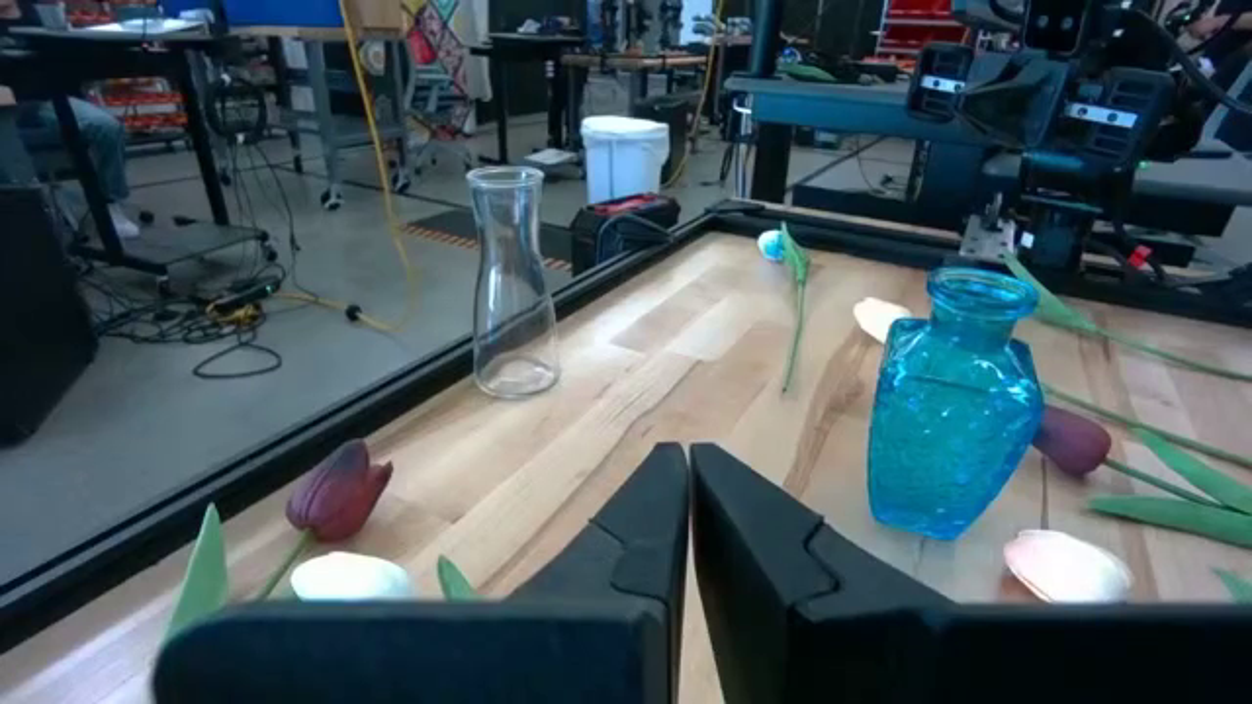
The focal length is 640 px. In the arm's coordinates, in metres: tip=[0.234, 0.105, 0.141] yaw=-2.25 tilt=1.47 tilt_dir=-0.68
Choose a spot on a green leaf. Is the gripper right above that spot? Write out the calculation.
Green leaf: pixel (206, 585)
Spot straight below the gripper: below the picture
Error right in the picture ≈ -0.181 m
Error up in the picture ≈ 0.099 m
Picture right, in the arm's axes = (cos(yaw), sin(yaw)) = (cos(-2.25), sin(-2.25)) = (-0.628, -0.778)
Picture up, in the arm's axes = (-sin(yaw), cos(yaw)) = (0.778, -0.628)
Move = error right × picture right + error up × picture up = -0.181 × (-0.628, -0.778) + 0.099 × (0.778, -0.628) = (0.191, 0.079) m
Target = tip + move = (0.234, 0.105) + (0.191, 0.079) = (0.425, 0.184) m
Distance to move = √(0.191² + 0.079²) = 0.207 m
Lined up (within 0.02 m)? 0.207 ≥ 0.02, so no
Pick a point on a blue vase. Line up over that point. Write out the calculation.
Blue vase: pixel (959, 401)
Spot straight below the gripper: below the picture
Error right in the picture ≈ 0.138 m
Error up in the picture ≈ 0.156 m
Picture right, in the arm's axes = (cos(yaw), sin(yaw)) = (cos(-2.25), sin(-2.25)) = (-0.628, -0.778)
Picture up, in the arm's axes = (-sin(yaw), cos(yaw)) = (0.778, -0.628)
Move = error right × picture right + error up × picture up = 0.138 × (-0.628, -0.778) + 0.156 × (0.778, -0.628) = (0.035, -0.205) m
Target = tip + move = (0.234, 0.105) + (0.035, -0.205) = (0.269, -0.100) m
Distance to move = √(0.035² + (-0.205)²) = 0.208 m
Lined up before moving (within 0.02 m)? 0.208 ≥ 0.02, so no
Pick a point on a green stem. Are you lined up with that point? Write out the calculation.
Green stem: pixel (306, 534)
Spot straight below the gripper: below the picture
Error right in the picture ≈ -0.163 m
Error up in the picture ≈ 0.143 m
Picture right, in the arm's axes = (cos(yaw), sin(yaw)) = (cos(-2.25), sin(-2.25)) = (-0.628, -0.778)
Picture up, in the arm's axes = (-sin(yaw), cos(yaw)) = (0.778, -0.628)
Move = error right × picture right + error up × picture up = -0.163 × (-0.628, -0.778) + 0.143 × (0.778, -0.628) = (0.214, 0.037) m
Target = tip + move = (0.234, 0.105) + (0.214, 0.037) = (0.448, 0.142) m
Distance to move = √(0.214² + 0.037²) = 0.217 m
Lined up (within 0.02 m)? 0.217 ≥ 0.02, so no
